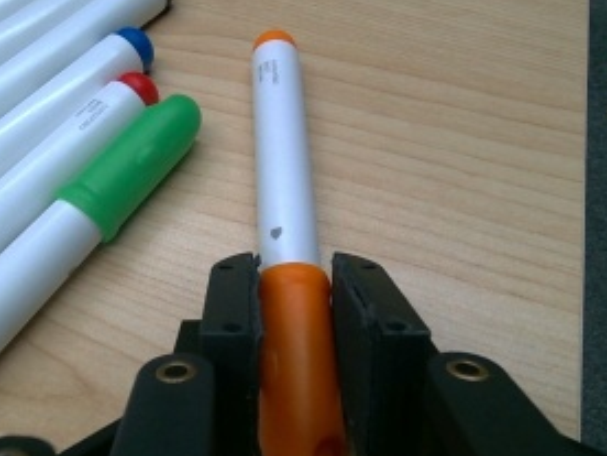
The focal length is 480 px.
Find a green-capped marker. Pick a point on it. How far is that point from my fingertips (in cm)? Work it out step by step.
Where the fingertips would meet: at (292, 287), depth ≈ 11.2 cm
Green-capped marker: at (113, 183), depth ≈ 11.8 cm
Ahead = object depth - fingertip depth = 11.8 - 11.2 = 0.6 cm
Right of the fingertips ≈ -4.4 cm
Down from the fingertips ≈ -2.5 cm
Distance = √(ahead² + right² + down²) = √(0.6² + (-4.4)² + (-2.5)²) = 5.1 cm
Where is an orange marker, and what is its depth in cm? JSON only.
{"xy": [302, 432], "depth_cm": 7.7}
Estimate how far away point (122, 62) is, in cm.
14.4
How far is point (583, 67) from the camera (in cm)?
16.4
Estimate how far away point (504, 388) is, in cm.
6.2
